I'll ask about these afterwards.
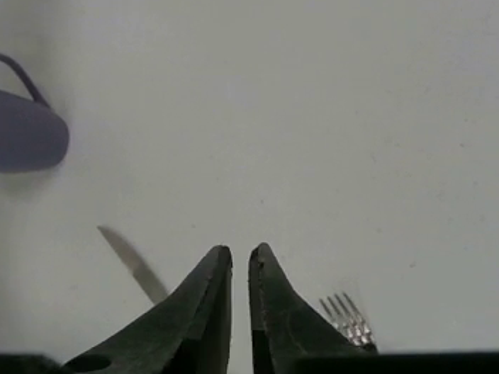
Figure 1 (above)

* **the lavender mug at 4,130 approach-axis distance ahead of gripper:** 29.1 cm
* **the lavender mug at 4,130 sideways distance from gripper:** left by 23.2 cm
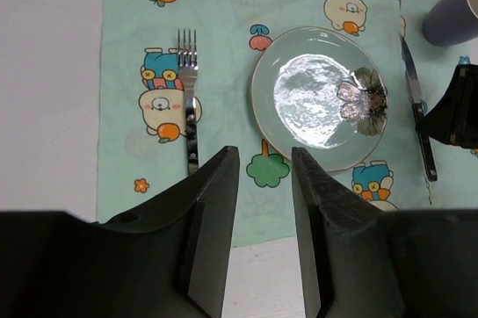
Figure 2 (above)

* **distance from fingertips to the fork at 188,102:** 29.1 cm
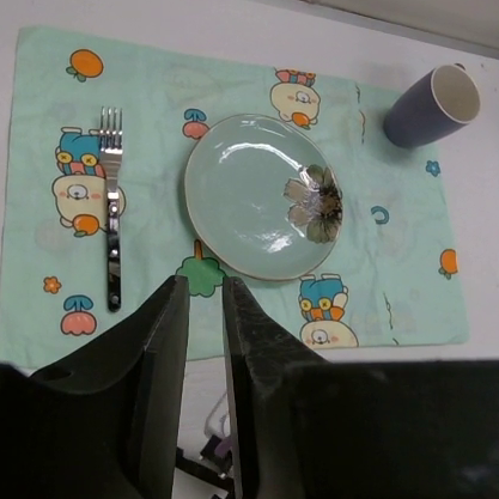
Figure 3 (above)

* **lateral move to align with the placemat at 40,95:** left by 18.4 cm
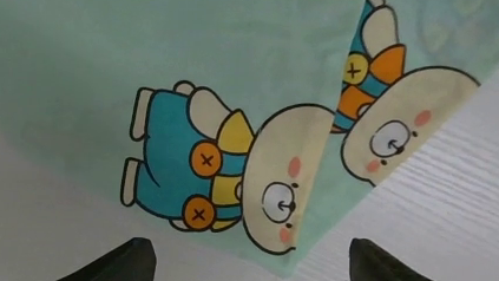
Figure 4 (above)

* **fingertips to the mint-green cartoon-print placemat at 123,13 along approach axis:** 11.5 cm
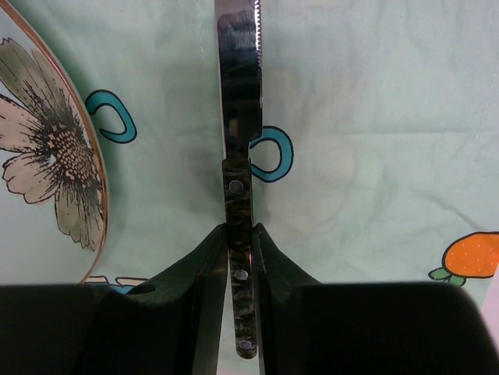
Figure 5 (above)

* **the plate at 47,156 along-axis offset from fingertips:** 2.8 cm
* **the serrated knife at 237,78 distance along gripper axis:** 2.1 cm
